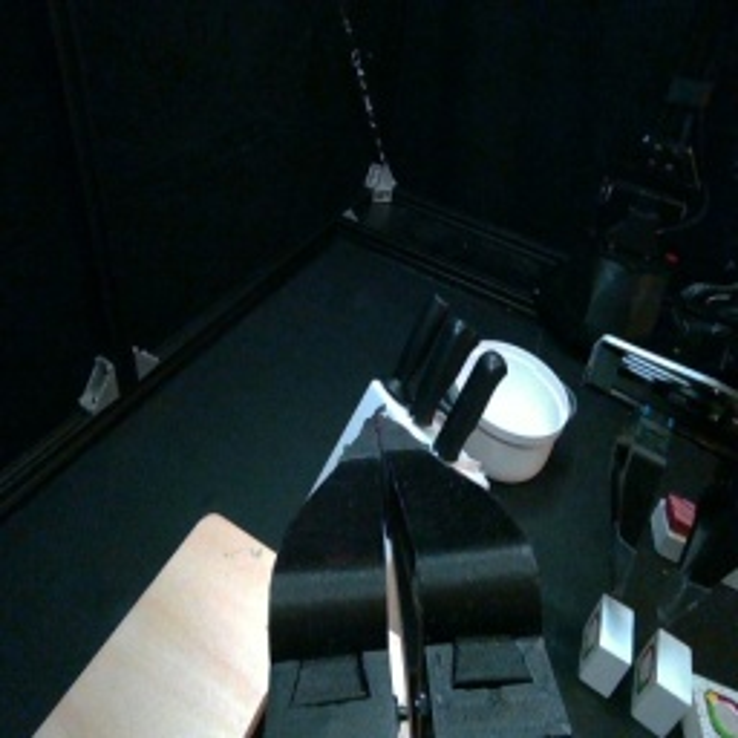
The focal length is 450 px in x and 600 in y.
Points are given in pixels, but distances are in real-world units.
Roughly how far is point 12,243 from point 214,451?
22.4 cm

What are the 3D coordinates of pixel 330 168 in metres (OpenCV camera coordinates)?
(-0.077, -0.295, 0.870)

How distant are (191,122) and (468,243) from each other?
0.65 meters

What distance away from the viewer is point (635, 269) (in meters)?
0.72

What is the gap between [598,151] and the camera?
3.164 feet

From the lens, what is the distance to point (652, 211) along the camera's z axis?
0.75 m

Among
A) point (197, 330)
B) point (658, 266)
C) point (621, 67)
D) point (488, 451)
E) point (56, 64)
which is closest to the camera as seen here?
point (56, 64)

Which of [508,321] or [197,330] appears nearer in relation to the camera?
[197,330]

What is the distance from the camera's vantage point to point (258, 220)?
687 millimetres

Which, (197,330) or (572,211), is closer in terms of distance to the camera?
(197,330)

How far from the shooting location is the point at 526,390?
0.56m

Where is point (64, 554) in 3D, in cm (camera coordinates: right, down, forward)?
(-26.2, 11.8, 38.4)

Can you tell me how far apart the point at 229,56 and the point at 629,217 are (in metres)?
0.66

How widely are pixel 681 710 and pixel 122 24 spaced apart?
24.88 inches

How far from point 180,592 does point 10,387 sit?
11.26 inches

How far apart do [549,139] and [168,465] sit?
92.4 cm

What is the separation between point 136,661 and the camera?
0.677ft

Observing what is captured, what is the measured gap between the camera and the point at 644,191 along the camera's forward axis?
75.3 cm

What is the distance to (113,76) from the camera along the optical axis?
41.1cm

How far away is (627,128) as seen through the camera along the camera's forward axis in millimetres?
928

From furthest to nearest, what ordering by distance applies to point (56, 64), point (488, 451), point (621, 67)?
point (621, 67) → point (488, 451) → point (56, 64)

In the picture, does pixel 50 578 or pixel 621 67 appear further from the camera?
pixel 621 67

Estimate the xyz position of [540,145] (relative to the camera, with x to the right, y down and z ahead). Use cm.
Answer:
(38.0, -38.0, 100.3)
